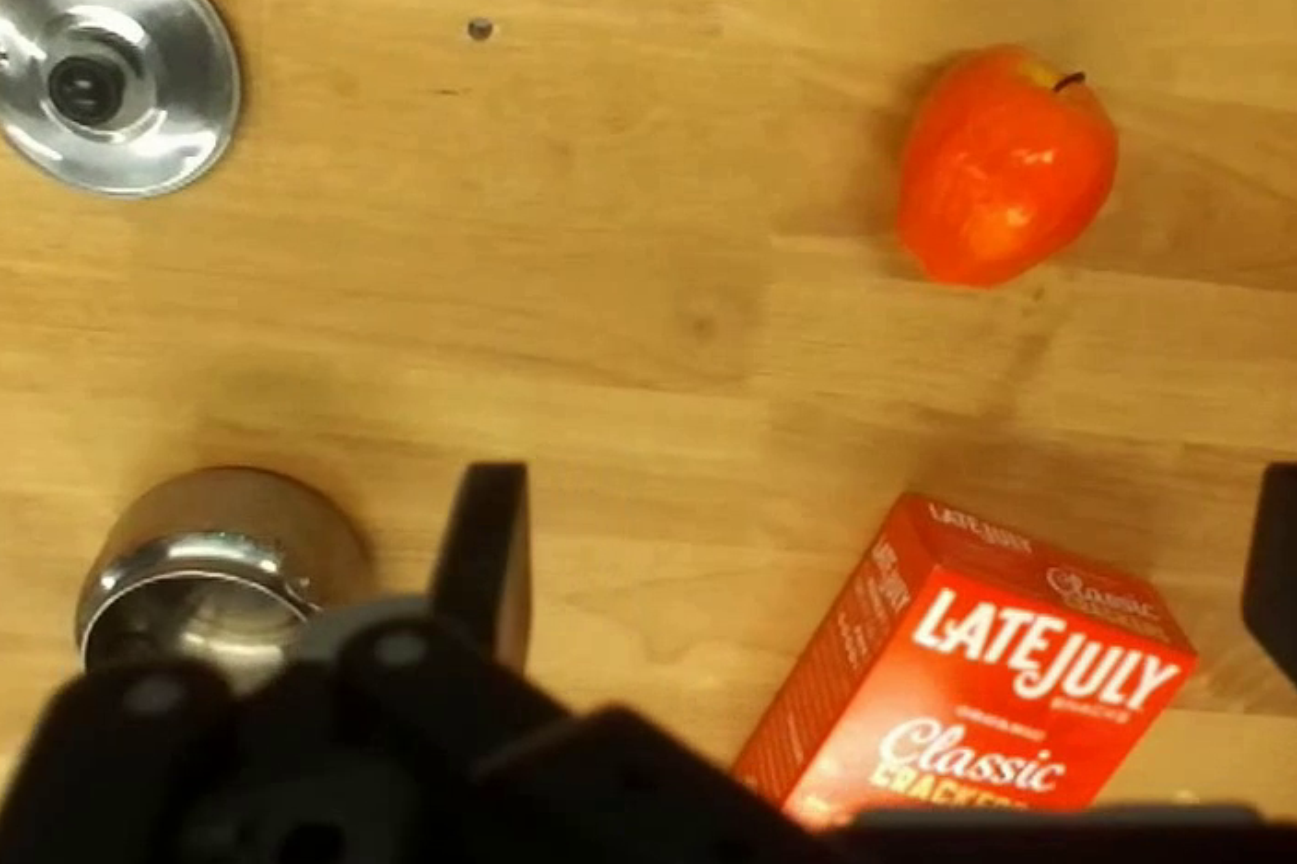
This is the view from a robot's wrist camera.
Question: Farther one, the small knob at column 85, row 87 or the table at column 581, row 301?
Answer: The table

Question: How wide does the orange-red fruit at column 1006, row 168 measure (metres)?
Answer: 0.076 metres

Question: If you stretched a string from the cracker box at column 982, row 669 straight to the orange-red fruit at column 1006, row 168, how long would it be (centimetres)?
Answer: 22.6 centimetres

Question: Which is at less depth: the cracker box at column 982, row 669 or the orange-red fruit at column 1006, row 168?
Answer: The orange-red fruit

